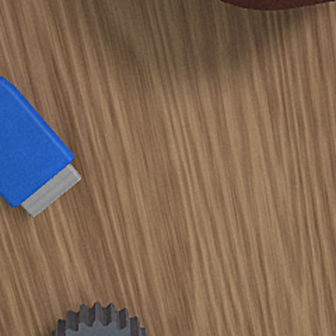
| further back: the plug located at (x=13, y=147) or the spot at pixel (x=314, y=318) | the spot at pixel (x=314, y=318) |
| the spot at pixel (x=293, y=146) depth estimate | 9 inches |
| distance from camera to the spot at pixel (x=6, y=9) | 8 inches |
| est. distance the plug located at (x=13, y=147) to the spot at pixel (x=293, y=146) | 4 inches |
